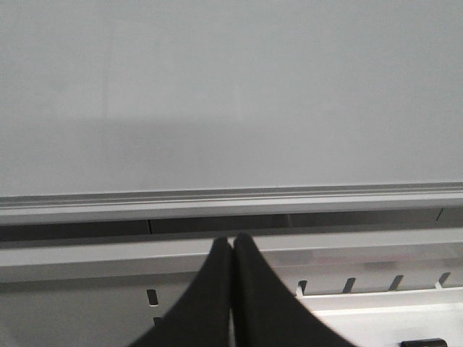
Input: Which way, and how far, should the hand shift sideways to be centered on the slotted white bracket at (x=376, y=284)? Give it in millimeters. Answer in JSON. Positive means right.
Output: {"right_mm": 125}
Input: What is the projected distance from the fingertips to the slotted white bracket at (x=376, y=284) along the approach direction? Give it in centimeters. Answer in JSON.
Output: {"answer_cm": 15.5}
